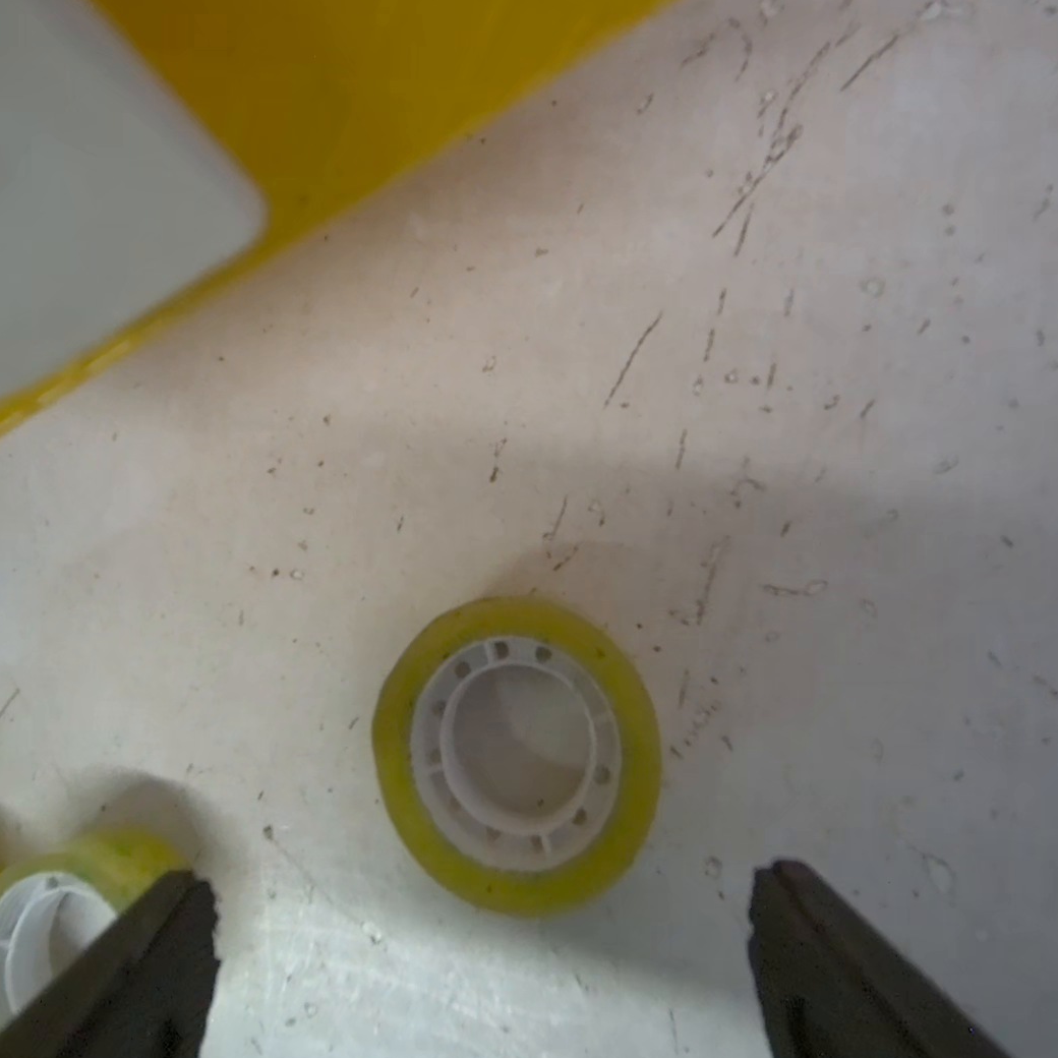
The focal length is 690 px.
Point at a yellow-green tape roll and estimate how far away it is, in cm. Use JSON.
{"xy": [518, 753], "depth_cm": 13.1}
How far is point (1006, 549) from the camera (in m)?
0.119
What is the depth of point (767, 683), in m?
0.124
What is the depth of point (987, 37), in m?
0.129
